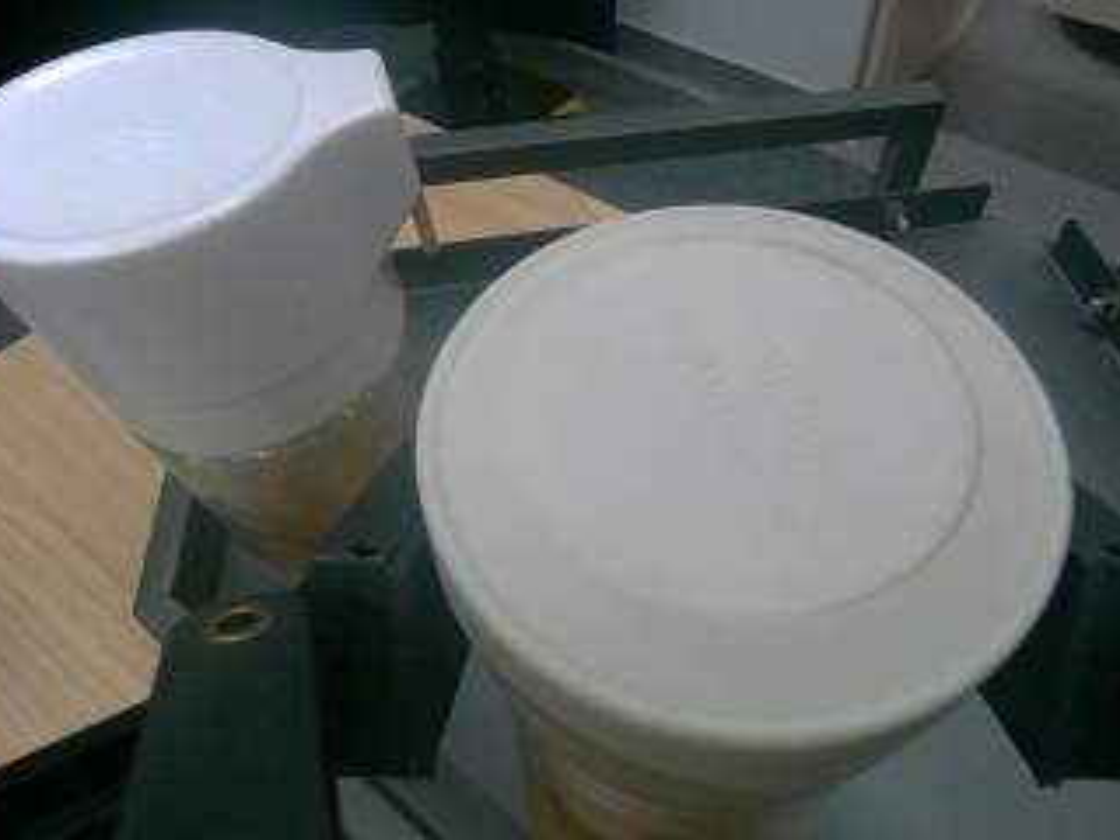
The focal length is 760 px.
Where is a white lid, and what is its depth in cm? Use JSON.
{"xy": [743, 467], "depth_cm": 6.5}
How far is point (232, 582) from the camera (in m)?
0.189
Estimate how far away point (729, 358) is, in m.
0.072
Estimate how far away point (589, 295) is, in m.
0.077
